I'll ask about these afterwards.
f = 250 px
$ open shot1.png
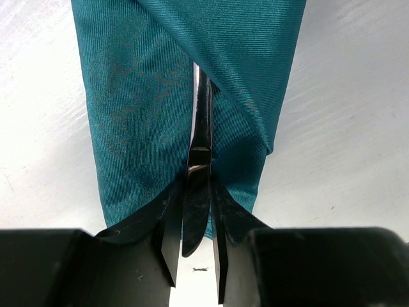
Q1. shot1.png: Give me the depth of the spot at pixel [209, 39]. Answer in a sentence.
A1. In camera coordinates, the spot at pixel [209, 39] has a depth of 10.4 cm.

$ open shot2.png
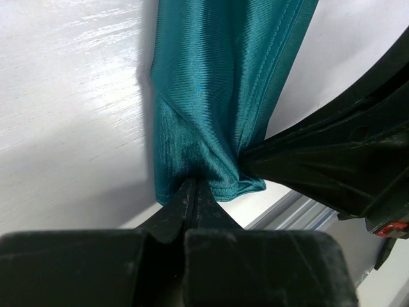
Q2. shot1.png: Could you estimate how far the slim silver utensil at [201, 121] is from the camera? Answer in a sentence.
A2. The slim silver utensil at [201, 121] lies at roughly 12.9 cm from the camera.

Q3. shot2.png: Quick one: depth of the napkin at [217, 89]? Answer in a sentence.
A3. The range from the camera to the napkin at [217, 89] is 13.4 cm.

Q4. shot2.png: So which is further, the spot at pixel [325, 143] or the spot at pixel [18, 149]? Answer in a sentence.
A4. Between the spot at pixel [325, 143] and the spot at pixel [18, 149], the more distant from the lens is the spot at pixel [325, 143].

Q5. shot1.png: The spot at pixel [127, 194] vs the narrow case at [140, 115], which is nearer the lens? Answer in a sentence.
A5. Of the spot at pixel [127, 194] and the narrow case at [140, 115], the lower depth value goes to the narrow case at [140, 115].

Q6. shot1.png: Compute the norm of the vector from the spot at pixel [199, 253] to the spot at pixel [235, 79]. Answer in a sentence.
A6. The vector from the spot at pixel [199, 253] to the spot at pixel [235, 79] has a length of 13.9 cm.

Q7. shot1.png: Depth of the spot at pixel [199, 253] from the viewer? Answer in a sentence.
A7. From where the picture was taken, the spot at pixel [199, 253] is about 19.6 cm away.

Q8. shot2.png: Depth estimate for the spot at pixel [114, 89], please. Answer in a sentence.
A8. The range from the camera to the spot at pixel [114, 89] is 11.1 cm.

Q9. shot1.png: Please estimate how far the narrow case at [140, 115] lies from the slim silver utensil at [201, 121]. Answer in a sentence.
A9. The direct distance between the narrow case at [140, 115] and the slim silver utensil at [201, 121] works out to 3.1 cm.

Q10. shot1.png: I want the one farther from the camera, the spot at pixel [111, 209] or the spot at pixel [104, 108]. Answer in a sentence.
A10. Of the spot at pixel [111, 209] and the spot at pixel [104, 108], the more remote from the camera is the spot at pixel [111, 209].

